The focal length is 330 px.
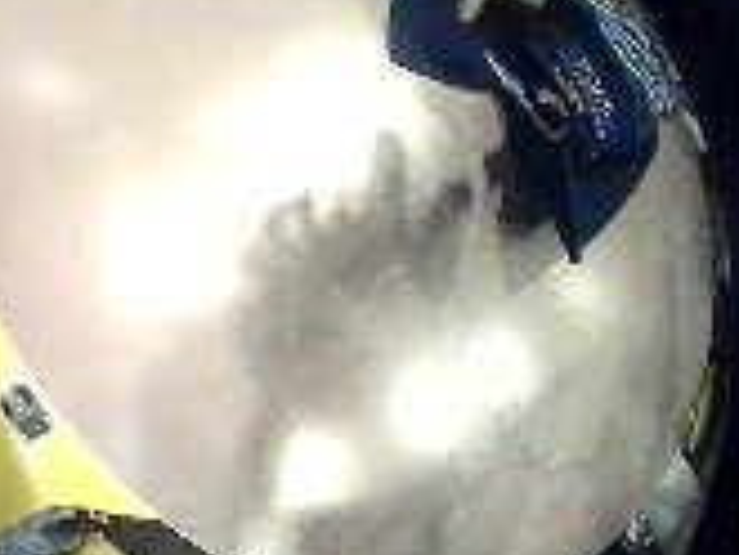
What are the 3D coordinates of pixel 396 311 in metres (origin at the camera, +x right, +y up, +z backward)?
(0.014, -0.017, -0.190)

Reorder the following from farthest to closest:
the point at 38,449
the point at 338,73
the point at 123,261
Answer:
the point at 38,449 > the point at 338,73 > the point at 123,261

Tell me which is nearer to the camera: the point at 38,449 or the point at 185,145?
the point at 185,145

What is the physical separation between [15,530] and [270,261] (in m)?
1.284

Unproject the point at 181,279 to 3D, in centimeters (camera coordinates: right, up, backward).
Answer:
(-9.6, 0.0, -16.3)

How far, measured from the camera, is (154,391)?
162 mm

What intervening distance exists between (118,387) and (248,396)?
0.083 meters

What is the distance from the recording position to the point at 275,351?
6.97 inches

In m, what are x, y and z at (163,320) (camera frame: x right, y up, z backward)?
(-0.108, -0.023, -0.161)

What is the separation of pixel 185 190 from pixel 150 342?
0.091 metres

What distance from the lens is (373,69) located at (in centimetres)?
18.2

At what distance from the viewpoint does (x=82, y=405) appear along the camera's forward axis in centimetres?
15.0

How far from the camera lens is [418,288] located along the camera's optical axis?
19.2cm

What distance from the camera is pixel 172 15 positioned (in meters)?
0.155

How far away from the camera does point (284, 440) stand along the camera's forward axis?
0.596 feet

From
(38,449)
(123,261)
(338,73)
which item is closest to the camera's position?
(123,261)

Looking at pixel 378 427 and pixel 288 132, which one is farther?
pixel 378 427

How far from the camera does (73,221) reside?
0.144 m

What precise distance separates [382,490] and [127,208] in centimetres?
22.6

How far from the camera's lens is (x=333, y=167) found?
0.586 ft

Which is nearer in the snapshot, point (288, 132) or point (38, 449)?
point (288, 132)

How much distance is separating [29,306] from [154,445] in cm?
13.2

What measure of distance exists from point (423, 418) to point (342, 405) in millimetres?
48
